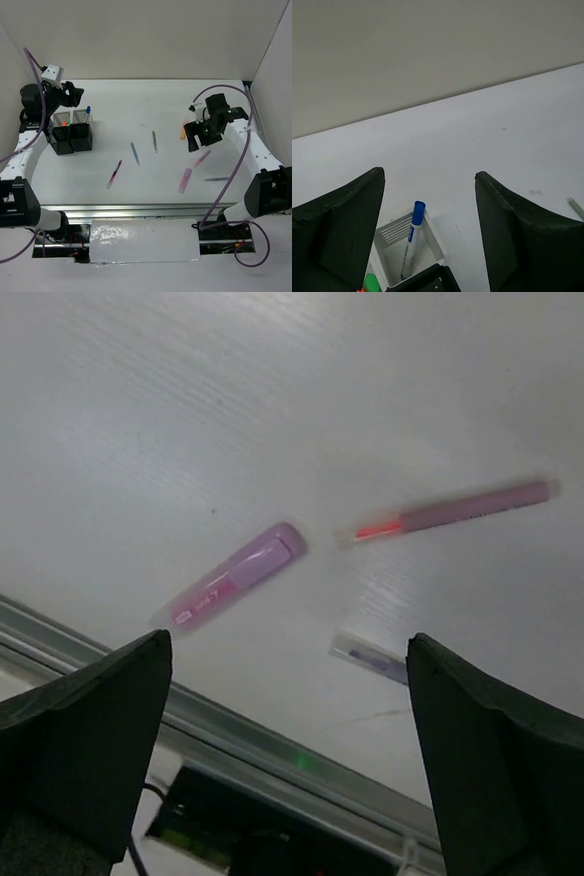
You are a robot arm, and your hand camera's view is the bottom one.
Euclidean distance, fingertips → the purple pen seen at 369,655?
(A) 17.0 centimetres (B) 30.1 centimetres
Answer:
A
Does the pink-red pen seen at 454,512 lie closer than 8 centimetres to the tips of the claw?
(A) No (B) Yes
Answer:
A
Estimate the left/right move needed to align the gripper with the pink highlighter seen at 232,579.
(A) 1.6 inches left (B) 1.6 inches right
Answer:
A
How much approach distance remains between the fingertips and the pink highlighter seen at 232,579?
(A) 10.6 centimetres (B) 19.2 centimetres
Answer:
A
